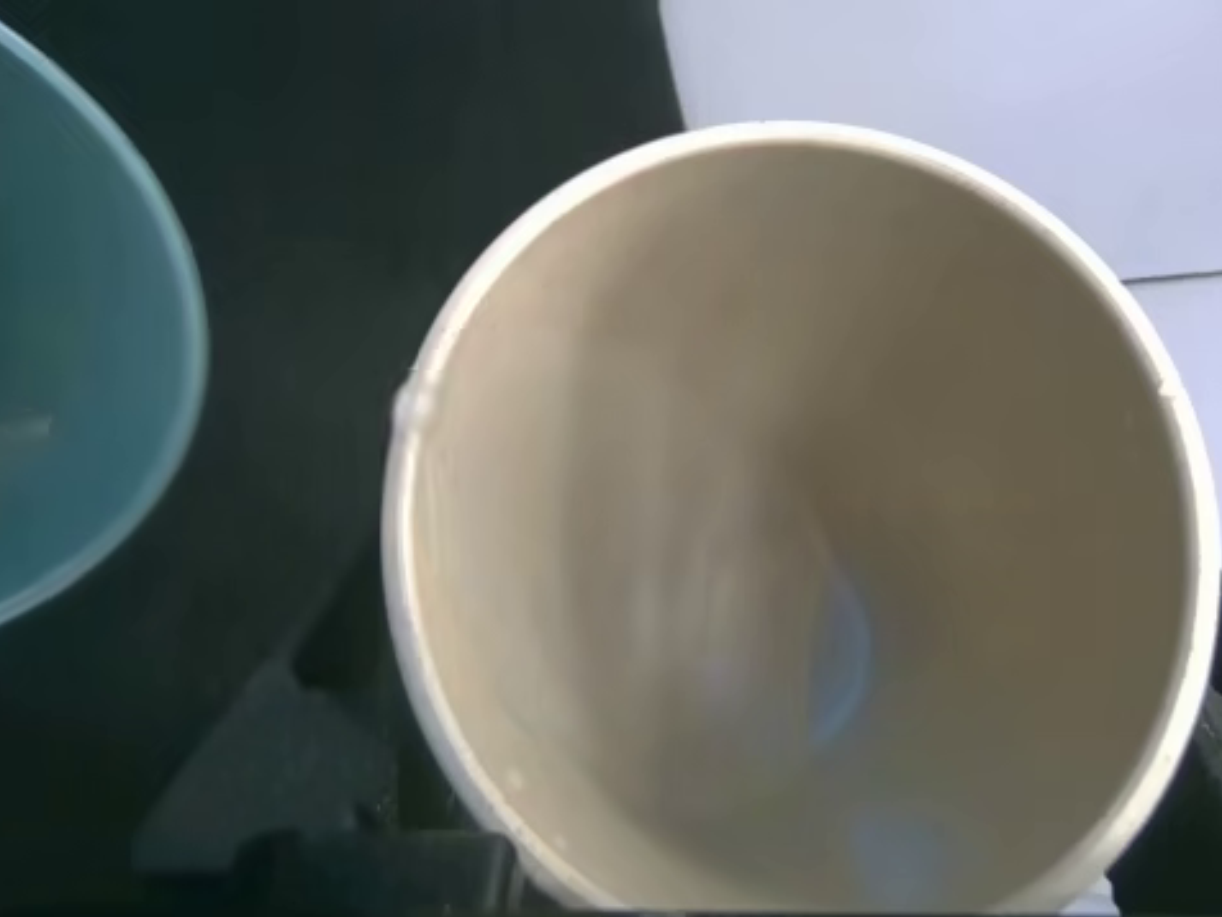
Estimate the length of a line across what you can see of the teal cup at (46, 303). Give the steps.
Actual size ≈ 6.0 cm
Endpoints: (46, 60), (46, 599)
Apparent size = 599 - 60 = 539 px
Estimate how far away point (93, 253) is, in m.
0.11
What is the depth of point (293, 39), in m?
0.23
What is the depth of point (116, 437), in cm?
11.1
